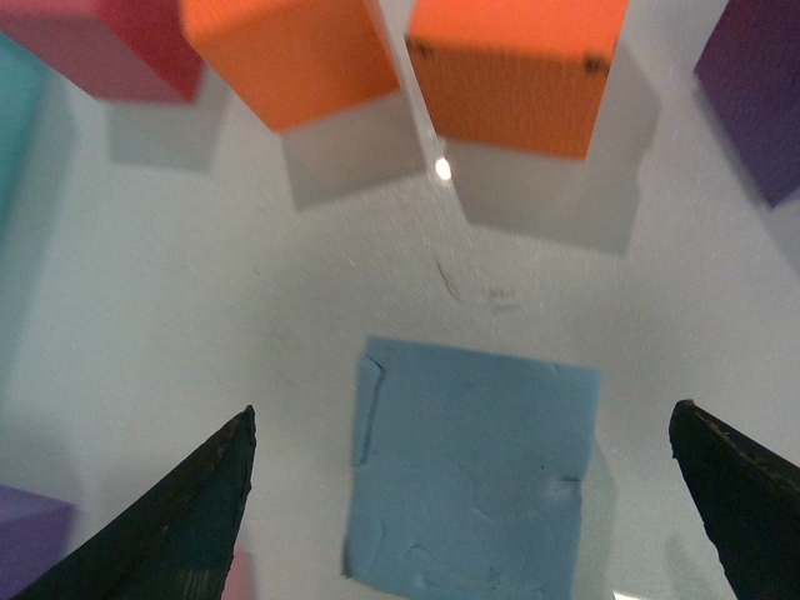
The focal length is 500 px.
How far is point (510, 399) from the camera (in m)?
0.116
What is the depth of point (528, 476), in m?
0.112
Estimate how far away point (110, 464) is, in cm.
21.9
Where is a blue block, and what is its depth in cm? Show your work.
Position in the image: (473, 440)
Opposite edges: (351, 462), (580, 492)
Size in pixels = √((580 − 351)² + (492 − 462)²) = 231 px
Physical size ≈ 5.4 cm
Depth = focal length × physical size ÷ size in pixels = 500 × 5.4 ÷ 231 = 11.7 cm
